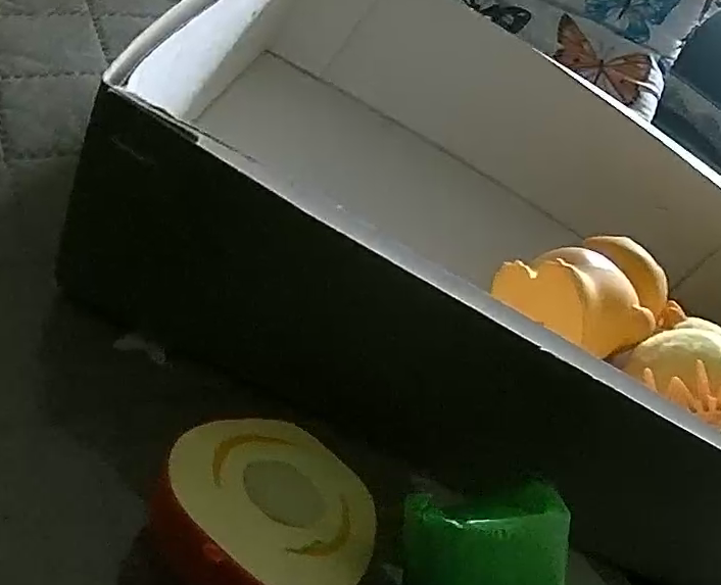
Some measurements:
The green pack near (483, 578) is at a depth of 0.146 m.
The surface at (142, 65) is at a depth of 0.181 m.
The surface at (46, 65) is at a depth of 0.289 m.
